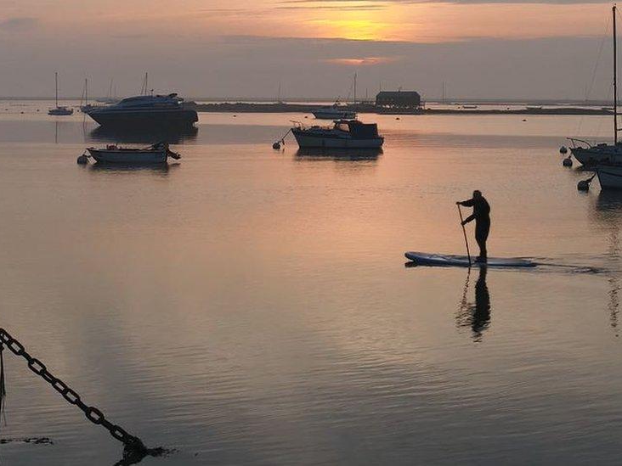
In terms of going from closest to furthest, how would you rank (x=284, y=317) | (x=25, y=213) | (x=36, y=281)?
(x=284, y=317) → (x=36, y=281) → (x=25, y=213)

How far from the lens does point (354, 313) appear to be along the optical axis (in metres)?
23.1

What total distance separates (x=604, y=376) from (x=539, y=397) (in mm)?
1820

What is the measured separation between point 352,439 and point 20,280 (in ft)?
47.9

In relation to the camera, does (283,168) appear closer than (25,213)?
No

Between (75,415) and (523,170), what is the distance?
64.4 metres

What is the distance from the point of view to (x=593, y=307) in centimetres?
2369

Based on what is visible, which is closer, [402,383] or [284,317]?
[402,383]

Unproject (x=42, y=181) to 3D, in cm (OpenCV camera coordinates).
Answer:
(-1474, -285, 6320)

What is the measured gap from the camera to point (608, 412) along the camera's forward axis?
15779 mm

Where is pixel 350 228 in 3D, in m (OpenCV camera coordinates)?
(1.36, -0.15, 39.92)

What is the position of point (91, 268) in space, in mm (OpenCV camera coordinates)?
(-5609, 912, 29376)

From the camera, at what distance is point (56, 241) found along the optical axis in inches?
1390

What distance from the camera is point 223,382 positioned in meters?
17.3

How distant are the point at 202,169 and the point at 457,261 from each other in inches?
1908

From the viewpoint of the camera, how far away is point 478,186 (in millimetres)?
63327

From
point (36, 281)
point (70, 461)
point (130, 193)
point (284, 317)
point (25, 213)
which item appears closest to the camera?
point (70, 461)

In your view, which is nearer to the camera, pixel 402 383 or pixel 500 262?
pixel 402 383

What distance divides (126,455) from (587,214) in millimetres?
34402

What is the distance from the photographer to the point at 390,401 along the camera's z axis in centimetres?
1622

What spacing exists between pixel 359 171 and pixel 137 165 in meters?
15.3

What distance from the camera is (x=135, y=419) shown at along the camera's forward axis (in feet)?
50.5

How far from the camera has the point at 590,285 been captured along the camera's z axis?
2653 cm
